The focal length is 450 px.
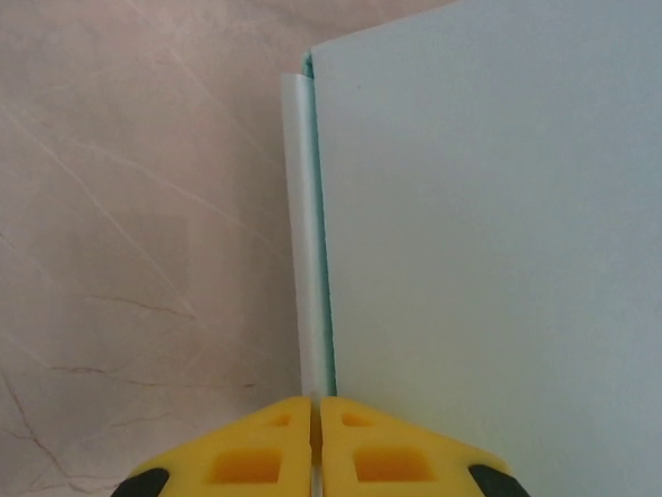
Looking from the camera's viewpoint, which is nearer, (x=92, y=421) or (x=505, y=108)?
(x=505, y=108)

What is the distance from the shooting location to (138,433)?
102 mm

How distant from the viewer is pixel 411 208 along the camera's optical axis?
0.083 m

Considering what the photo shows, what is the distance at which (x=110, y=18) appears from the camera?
0.102 meters

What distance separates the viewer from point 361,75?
87 millimetres

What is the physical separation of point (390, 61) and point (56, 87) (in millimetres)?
74

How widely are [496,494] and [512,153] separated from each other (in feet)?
0.172

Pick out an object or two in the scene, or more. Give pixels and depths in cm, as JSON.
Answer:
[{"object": "box panel", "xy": [500, 263], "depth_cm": 7.8}]

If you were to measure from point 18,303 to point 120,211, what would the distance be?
2.9 centimetres

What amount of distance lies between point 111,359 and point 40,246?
0.098 feet

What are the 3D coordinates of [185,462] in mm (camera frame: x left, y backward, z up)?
(21, -64, -32)

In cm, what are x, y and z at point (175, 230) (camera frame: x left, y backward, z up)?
(3.8, -10.7, 0.4)

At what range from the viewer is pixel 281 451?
0.224 feet

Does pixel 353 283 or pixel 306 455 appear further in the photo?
pixel 353 283

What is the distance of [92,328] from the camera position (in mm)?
99

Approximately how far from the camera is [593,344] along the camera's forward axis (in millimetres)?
72

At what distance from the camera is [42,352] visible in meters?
0.094

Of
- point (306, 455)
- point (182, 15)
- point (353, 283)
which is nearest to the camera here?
point (306, 455)
